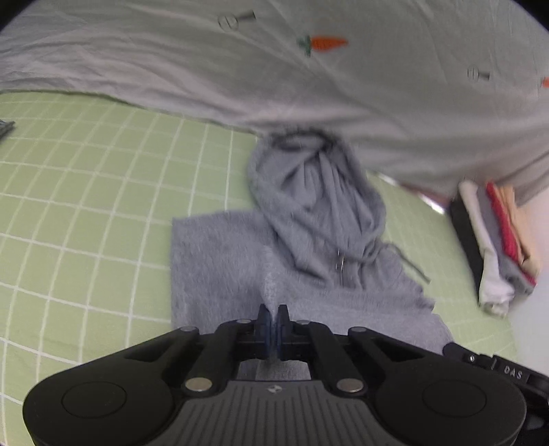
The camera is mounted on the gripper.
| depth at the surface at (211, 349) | 7.8 centimetres. |
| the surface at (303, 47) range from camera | 28.4 centimetres. |
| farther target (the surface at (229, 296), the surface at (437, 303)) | The surface at (437, 303). |
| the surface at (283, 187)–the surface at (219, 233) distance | 11.9 centimetres. |
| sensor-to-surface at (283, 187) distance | 31.7 centimetres. |
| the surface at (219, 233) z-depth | 23.8 centimetres. |
